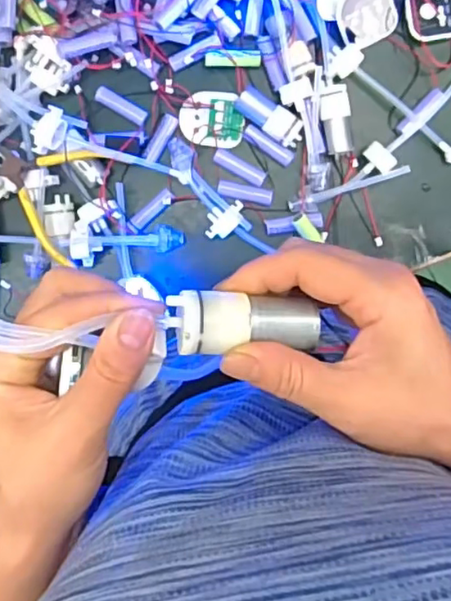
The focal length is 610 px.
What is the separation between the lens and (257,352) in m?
0.253

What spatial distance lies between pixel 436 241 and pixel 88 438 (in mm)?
411

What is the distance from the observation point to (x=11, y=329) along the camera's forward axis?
9.93 inches

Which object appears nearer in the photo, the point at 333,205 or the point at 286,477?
the point at 286,477

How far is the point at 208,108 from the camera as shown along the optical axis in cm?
53.8

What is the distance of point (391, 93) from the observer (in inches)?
20.95

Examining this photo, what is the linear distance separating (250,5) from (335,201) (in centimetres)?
19.5

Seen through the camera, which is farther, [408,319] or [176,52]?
[176,52]

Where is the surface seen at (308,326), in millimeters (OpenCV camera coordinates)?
(35, 10, 261)

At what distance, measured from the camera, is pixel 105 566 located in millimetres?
212

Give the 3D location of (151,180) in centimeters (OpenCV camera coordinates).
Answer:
(-7.0, -11.5, 56.6)

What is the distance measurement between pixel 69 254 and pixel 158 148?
124 millimetres

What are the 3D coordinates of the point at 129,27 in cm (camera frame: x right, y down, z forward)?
(-8.5, -24.2, 51.0)

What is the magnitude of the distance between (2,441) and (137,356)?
63mm

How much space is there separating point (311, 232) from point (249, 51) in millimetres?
173

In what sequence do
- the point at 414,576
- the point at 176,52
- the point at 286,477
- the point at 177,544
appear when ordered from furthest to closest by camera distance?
the point at 176,52 > the point at 286,477 > the point at 177,544 > the point at 414,576

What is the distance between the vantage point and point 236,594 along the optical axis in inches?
7.36

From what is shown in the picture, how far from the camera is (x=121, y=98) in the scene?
1.764 ft

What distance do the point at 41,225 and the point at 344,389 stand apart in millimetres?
365

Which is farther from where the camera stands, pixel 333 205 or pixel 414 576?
pixel 333 205

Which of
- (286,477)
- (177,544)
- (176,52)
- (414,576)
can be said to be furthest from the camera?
(176,52)

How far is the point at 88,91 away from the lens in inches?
21.52

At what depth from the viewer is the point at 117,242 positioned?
1.805 ft
